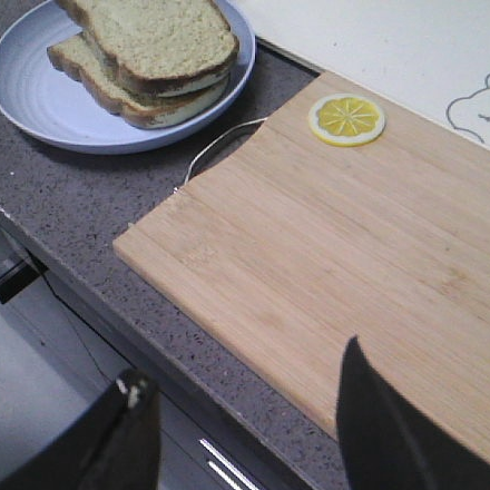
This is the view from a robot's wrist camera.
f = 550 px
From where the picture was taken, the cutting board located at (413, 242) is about 36 centimeters away.
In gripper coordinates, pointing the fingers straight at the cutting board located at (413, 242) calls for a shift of 11 centimeters right and 5 centimeters down.
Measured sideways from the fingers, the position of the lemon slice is 8 centimeters right.
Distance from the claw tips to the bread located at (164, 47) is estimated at 37 centimeters.
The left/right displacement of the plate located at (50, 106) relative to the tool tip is 16 centimeters left.
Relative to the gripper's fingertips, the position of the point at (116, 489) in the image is lower.
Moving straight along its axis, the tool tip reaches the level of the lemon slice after 34 centimeters.
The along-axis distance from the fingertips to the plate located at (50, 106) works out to 39 centimeters.
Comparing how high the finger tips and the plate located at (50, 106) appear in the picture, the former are lower.
